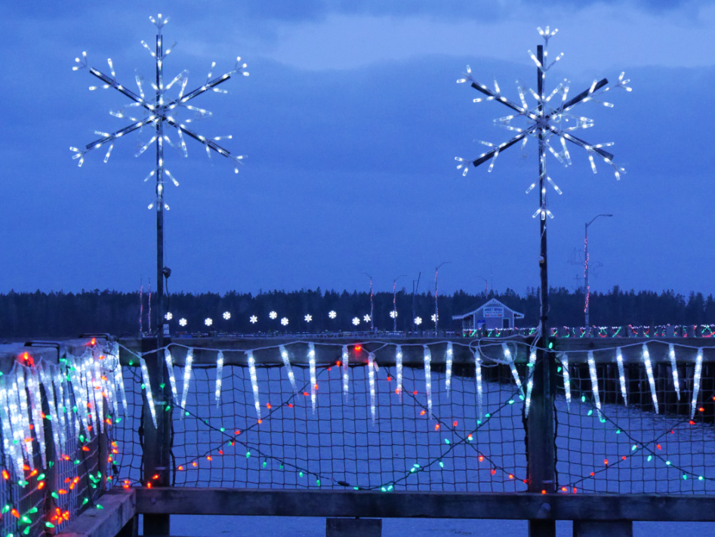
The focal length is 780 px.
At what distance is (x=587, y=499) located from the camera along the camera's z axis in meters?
5.81

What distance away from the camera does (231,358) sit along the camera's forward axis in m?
6.06

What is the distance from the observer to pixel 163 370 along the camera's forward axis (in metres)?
6.08

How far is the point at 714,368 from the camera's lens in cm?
4812

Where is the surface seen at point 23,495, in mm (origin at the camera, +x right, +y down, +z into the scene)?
(-1731, 1173, 4037)

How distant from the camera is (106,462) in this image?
585cm

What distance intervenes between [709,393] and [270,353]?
40.6 metres

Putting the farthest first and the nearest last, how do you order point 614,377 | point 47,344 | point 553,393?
1. point 614,377
2. point 553,393
3. point 47,344

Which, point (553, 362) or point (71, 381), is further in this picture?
point (553, 362)

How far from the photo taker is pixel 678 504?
18.9 feet

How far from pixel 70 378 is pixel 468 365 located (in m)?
3.26

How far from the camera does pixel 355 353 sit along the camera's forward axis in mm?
6058

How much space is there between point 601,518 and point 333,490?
1.99 meters

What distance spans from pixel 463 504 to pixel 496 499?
25 cm

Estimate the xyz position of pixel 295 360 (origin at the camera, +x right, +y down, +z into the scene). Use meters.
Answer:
(-0.48, 0.71, 6.02)

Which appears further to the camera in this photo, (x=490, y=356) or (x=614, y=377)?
(x=614, y=377)

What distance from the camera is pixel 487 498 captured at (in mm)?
5788

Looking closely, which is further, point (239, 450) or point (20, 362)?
point (239, 450)

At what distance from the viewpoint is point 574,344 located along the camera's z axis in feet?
19.6

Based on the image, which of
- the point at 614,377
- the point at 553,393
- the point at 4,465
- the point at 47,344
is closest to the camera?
the point at 4,465

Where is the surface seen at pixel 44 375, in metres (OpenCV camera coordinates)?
(-1.70, 0.58, 4.26)

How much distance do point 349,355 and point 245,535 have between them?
372 inches

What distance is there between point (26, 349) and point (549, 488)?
381 centimetres
